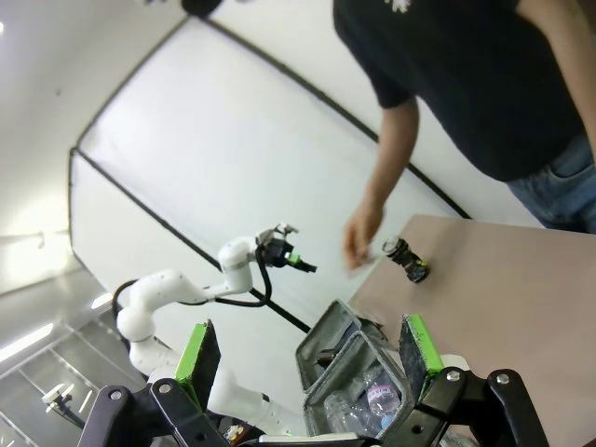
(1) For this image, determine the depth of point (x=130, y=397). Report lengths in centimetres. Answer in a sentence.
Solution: In this image, the depth of point (x=130, y=397) is roughly 8.6 cm.
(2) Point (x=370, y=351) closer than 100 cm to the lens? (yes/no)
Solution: yes
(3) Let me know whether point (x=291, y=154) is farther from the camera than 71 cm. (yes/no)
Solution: yes
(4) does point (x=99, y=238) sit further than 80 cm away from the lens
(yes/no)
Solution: yes
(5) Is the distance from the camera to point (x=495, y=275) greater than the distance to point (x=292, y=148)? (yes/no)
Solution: no
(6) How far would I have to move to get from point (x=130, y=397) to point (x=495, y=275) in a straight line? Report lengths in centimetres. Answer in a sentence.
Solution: Point (x=495, y=275) lies at a distance from point (x=130, y=397) of about 62.4 cm.
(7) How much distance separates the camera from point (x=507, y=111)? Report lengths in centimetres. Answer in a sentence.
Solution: The z-distance from the camera to point (x=507, y=111) is 46.2 cm.
